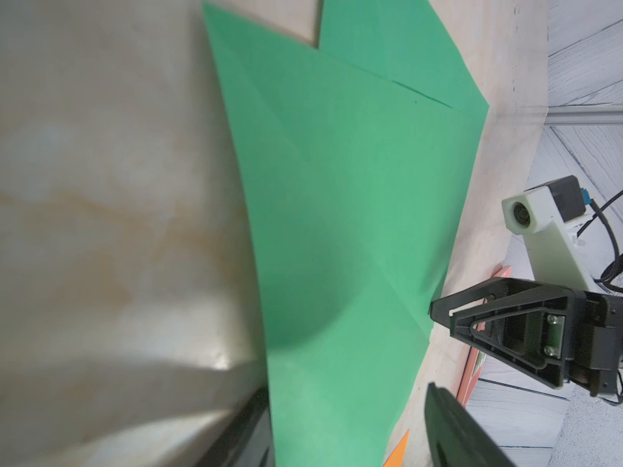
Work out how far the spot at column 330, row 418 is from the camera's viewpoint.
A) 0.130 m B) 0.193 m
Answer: A
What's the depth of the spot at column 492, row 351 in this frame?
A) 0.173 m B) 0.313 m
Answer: A
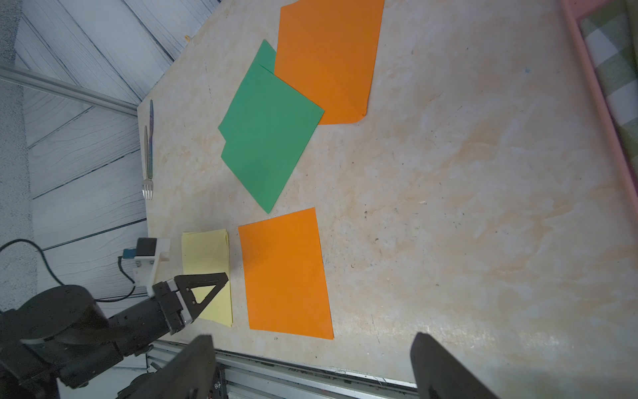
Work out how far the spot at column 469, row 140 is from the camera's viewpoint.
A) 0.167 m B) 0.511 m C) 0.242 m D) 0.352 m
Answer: C
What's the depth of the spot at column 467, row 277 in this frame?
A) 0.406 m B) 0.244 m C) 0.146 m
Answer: B
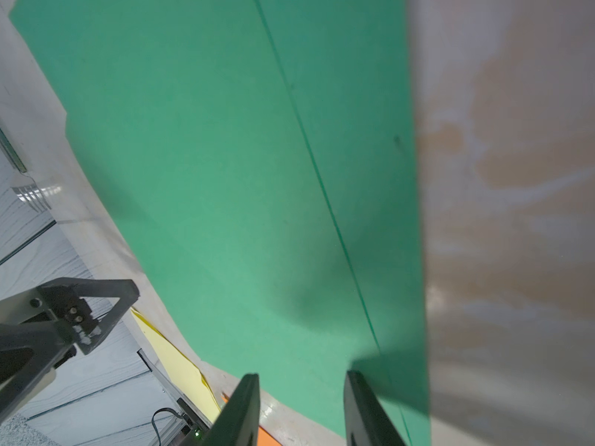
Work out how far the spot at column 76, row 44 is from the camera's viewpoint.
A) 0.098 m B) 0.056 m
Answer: A
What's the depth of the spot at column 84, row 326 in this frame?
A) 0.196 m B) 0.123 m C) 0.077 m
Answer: A
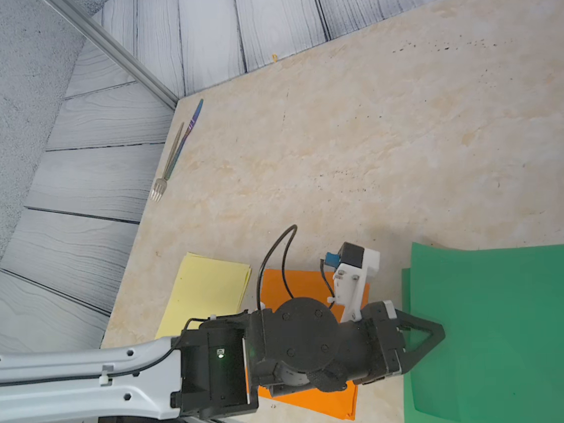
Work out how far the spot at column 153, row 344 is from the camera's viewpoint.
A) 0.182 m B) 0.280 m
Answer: B
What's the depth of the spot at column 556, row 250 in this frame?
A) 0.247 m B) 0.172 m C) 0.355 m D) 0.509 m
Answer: C
